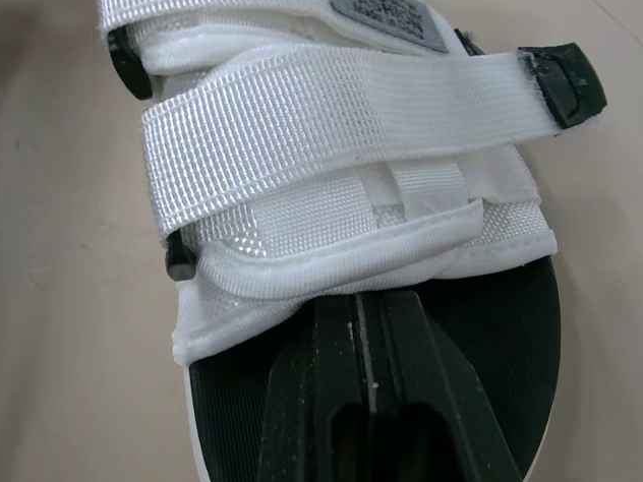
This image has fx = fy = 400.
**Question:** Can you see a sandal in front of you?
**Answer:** Yes, there is one.

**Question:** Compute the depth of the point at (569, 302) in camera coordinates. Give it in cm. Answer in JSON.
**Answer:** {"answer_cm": 13.3}

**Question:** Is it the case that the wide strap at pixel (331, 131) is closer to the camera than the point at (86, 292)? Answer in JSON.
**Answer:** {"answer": true}

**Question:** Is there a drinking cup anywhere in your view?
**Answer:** No, there is no drinking cup in view.

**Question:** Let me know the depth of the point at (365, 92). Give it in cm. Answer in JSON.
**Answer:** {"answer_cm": 8.0}

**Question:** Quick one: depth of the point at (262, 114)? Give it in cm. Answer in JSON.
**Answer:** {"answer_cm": 7.5}

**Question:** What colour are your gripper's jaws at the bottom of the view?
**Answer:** Black

